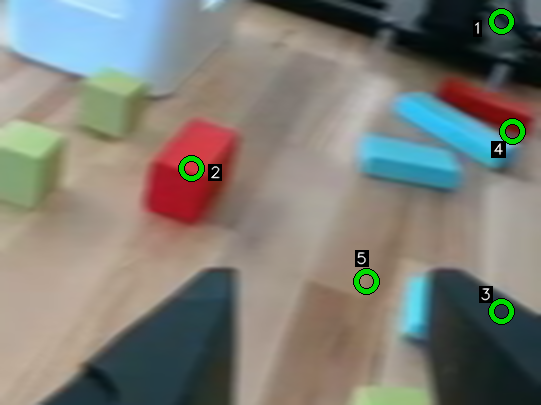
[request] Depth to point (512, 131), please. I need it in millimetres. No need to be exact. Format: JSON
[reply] {"answer_mm": 612}
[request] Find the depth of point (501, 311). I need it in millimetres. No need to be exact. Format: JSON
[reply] {"answer_mm": 92}
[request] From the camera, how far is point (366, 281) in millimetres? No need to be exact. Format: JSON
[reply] {"answer_mm": 405}
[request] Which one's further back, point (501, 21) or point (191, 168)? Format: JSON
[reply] {"answer": "point (501, 21)"}
